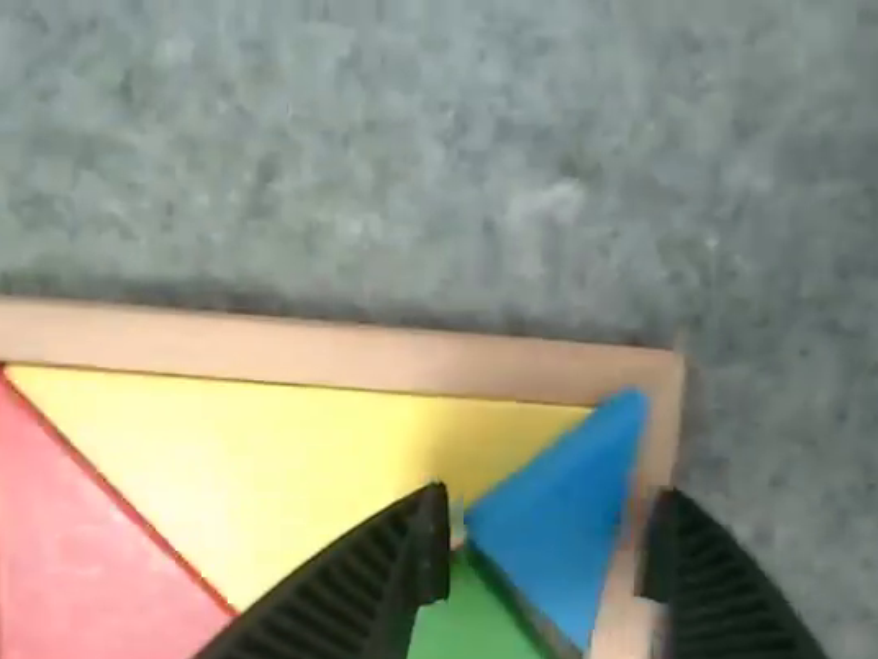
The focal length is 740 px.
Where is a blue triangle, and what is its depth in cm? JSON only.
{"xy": [546, 525], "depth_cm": 12.2}
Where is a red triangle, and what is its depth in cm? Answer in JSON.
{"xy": [102, 610], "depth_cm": 12.9}
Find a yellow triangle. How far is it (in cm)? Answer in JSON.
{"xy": [251, 474], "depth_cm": 12.6}
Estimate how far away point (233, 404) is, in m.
0.124
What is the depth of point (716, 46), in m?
0.121
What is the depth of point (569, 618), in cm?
12.5
